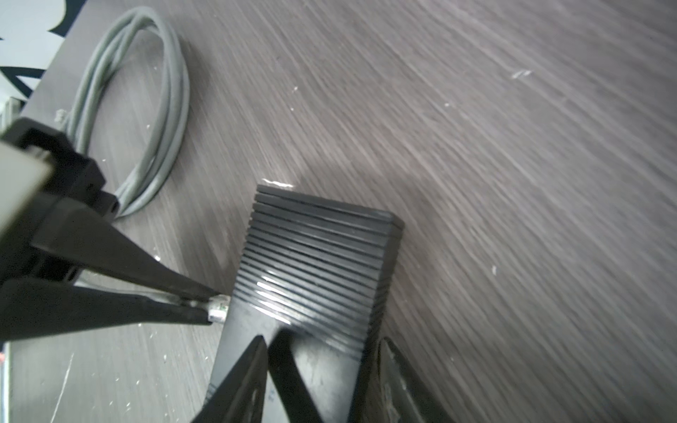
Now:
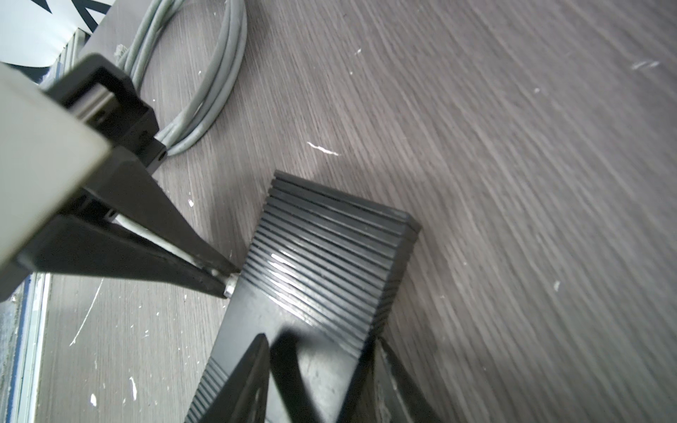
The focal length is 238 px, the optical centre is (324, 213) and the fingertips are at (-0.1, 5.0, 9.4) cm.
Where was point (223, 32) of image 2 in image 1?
[164, 87]
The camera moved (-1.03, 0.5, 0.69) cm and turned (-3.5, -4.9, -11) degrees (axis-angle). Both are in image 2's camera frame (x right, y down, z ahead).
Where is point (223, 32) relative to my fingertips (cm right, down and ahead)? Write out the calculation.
Match in image 1: (164, 87)
Lens distortion: small, but non-square pixels can throw off triangulation
Depth by eye ≈ 18.9 cm
Right of the camera ≈ -8.1 cm
Down from the camera ≈ -13.5 cm
From the fingertips = (right, down, depth) − fingertips = (-8.1, -13.5, 18.9) − (-0.1, 5.0, 9.4) = (-8.0, -18.5, 9.5) cm
Between the fingers? no
